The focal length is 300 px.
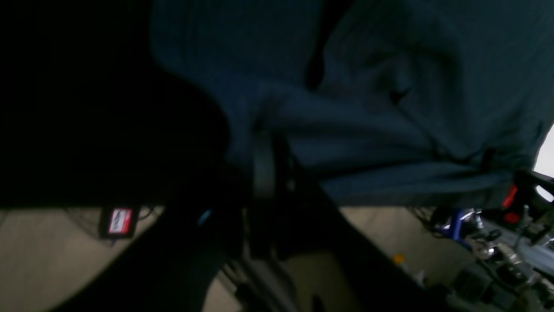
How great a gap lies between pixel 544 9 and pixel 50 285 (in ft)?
4.037

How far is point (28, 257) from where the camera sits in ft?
2.551

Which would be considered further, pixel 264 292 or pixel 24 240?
pixel 24 240

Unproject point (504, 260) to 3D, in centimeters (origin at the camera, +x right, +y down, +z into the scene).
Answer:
(63.2, 29.2, 86.4)

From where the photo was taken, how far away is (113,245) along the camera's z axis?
0.911 m

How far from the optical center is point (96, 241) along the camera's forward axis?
0.874m

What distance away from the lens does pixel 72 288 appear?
877 mm

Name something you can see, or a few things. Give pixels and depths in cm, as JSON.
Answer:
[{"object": "small red-and-white label", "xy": [119, 220], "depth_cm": 82.5}]

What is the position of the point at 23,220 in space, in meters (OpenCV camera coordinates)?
(-0.681, 0.174, 0.744)

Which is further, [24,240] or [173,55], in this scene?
[24,240]

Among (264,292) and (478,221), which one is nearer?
(264,292)

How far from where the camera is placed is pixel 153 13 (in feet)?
0.404

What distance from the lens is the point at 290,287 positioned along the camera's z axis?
0.289 metres

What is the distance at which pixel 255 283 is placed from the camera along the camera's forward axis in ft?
1.062

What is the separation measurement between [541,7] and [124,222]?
0.955 meters

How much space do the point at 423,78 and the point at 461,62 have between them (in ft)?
0.162

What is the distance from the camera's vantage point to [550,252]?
0.908 metres

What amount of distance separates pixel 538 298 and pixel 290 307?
0.930 m
